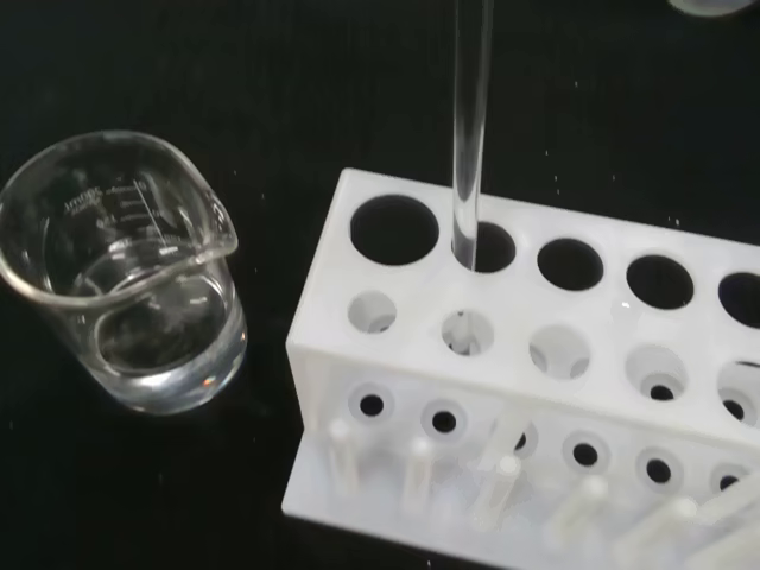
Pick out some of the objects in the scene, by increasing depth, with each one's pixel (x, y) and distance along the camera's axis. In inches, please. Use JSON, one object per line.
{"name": "clear glass rod", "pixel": [474, 18], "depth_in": 6.0}
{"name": "white plastic test tube rack", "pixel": [589, 398], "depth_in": 8.4}
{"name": "clear glass beaker", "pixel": [118, 239], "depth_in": 11.3}

